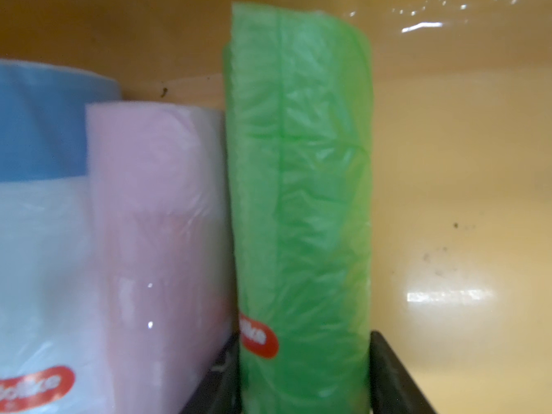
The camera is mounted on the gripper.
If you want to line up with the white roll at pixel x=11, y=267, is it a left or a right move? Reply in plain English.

Measured against the claw, the white roll at pixel x=11, y=267 lies left.

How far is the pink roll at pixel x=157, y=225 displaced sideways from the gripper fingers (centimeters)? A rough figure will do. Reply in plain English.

The left-right offset of the pink roll at pixel x=157, y=225 with respect to the end effector is 4cm left.

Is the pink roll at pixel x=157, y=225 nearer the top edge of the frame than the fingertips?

Yes.

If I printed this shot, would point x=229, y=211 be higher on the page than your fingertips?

Yes.

